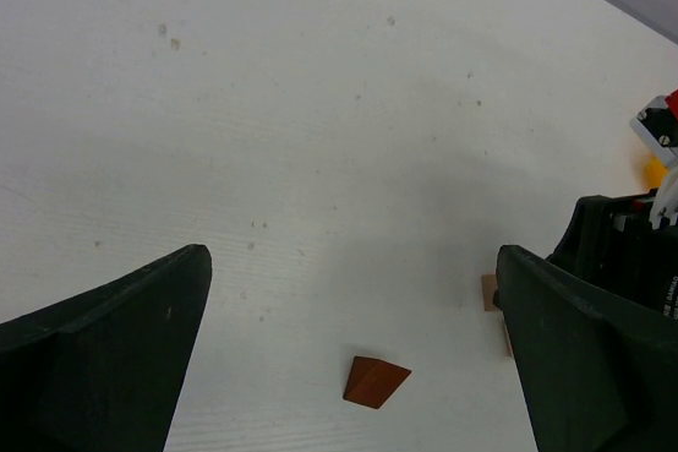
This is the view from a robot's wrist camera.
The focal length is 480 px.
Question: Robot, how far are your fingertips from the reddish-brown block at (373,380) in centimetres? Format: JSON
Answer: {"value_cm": 19.5}

